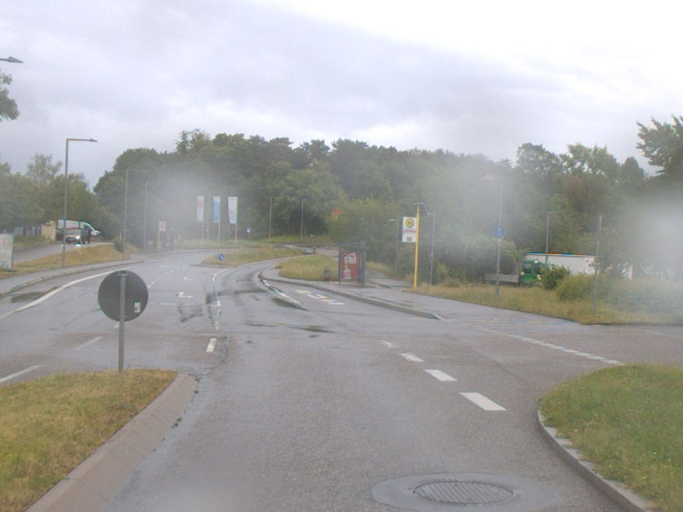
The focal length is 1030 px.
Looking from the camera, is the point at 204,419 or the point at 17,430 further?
the point at 204,419

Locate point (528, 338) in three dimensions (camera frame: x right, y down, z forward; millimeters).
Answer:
(4023, 1697, 21942)

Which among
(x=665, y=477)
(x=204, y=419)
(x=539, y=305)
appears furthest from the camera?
(x=539, y=305)

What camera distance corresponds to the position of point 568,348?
63.8 feet

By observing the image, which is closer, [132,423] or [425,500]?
[425,500]

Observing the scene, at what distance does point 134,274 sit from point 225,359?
4767 mm

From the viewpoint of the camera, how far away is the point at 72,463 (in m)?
7.38

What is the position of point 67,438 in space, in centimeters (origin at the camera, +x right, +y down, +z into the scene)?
(-216, 138, 820)

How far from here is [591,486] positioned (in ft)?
23.5

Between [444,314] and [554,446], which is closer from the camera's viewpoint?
[554,446]

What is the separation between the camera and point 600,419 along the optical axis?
9165 millimetres

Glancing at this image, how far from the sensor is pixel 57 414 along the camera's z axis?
373 inches

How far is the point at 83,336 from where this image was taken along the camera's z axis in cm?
2141

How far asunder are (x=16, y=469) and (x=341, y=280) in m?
57.5

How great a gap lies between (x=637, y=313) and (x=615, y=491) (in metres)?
22.8

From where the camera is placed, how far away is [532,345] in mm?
20289

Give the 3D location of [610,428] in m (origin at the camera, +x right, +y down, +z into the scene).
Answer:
(2.27, 1.39, 8.60)

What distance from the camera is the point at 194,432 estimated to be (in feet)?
31.7

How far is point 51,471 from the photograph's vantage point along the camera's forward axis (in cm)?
712

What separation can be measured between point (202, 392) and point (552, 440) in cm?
497

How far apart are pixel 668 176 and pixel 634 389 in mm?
30772

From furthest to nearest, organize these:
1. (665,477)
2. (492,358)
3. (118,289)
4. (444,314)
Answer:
1. (444,314)
2. (492,358)
3. (118,289)
4. (665,477)

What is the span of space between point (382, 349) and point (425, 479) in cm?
1223
